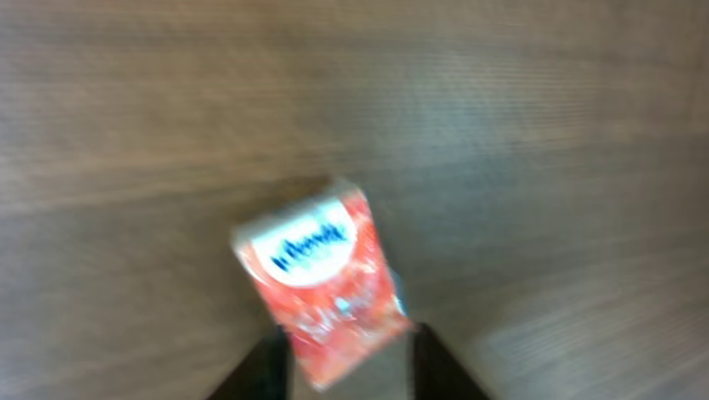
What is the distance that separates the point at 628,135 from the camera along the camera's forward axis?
0.893ft

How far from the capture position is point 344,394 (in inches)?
8.04

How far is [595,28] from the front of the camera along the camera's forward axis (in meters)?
0.24

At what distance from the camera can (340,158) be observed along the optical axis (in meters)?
0.18

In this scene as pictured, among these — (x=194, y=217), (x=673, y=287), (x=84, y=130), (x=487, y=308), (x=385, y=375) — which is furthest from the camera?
(x=673, y=287)

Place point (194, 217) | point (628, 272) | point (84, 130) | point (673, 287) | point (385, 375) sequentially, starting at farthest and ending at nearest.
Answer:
point (673, 287) → point (628, 272) → point (385, 375) → point (194, 217) → point (84, 130)

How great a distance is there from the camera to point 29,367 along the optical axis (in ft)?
0.45

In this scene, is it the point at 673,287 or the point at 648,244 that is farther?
the point at 673,287

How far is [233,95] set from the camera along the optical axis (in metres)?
0.15

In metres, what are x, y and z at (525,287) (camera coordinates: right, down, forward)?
(0.110, 0.057, 0.253)

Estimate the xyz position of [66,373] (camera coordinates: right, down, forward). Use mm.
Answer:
(-107, 65, 144)

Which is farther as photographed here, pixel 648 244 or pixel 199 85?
pixel 648 244

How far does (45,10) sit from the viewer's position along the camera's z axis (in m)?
0.12

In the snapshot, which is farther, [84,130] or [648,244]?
[648,244]

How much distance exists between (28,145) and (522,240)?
0.24 m

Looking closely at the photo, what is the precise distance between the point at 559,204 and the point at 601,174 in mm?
44

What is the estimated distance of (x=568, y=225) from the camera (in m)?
0.26

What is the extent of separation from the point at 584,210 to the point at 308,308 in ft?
0.70

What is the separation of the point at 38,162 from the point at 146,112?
3.7 centimetres

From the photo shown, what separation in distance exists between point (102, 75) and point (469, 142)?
165 mm

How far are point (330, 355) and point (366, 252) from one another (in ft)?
0.14

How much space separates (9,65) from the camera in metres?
0.12

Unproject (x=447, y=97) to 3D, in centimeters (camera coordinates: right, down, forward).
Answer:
(4.6, -5.1, 19.8)
